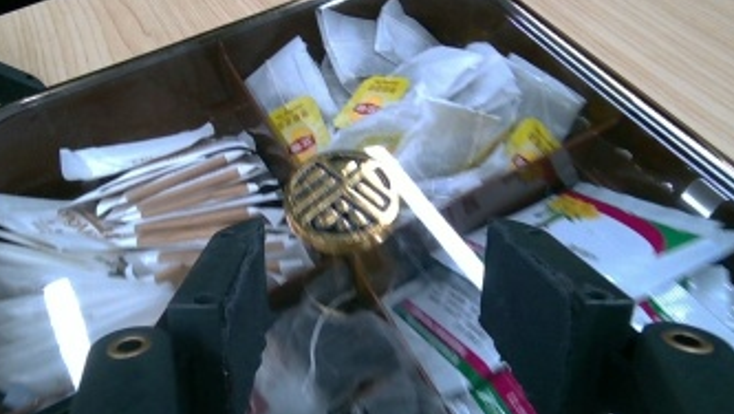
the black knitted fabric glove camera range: Not found
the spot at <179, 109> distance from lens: 22.6 cm
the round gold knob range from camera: 13.3 cm
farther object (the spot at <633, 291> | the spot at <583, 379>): The spot at <633, 291>
